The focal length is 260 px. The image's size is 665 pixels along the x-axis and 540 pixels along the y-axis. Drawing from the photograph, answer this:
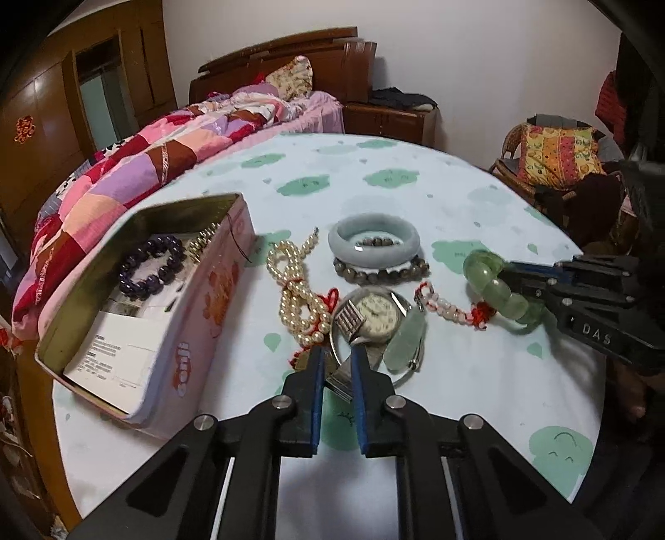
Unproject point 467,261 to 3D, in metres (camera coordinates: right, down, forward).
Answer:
(0.091, -0.017, 0.160)

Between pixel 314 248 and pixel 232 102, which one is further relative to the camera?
pixel 232 102

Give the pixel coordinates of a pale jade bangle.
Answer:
[374,241]

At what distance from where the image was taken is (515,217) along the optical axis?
22.3 centimetres

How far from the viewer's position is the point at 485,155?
1431mm

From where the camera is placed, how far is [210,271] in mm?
153

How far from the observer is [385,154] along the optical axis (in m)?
0.338

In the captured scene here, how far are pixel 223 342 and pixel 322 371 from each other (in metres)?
0.091

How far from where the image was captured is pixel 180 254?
0.213 metres

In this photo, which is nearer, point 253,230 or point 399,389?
point 399,389

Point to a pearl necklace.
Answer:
[293, 291]

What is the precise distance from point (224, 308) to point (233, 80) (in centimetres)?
245.4

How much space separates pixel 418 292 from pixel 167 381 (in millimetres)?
166

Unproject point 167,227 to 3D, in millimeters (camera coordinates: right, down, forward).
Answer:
(-187, -66, 236)

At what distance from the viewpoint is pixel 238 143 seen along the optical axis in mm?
937

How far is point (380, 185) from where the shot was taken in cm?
28.1

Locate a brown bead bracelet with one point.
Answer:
(382, 272)

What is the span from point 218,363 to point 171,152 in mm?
976

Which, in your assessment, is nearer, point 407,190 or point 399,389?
point 399,389

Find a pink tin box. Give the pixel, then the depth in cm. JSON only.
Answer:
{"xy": [137, 332], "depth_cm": 15.8}

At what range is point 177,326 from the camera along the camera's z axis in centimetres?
11.6

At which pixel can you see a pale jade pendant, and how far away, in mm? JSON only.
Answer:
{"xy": [405, 343], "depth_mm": 145}

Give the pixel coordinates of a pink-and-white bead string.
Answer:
[447, 308]
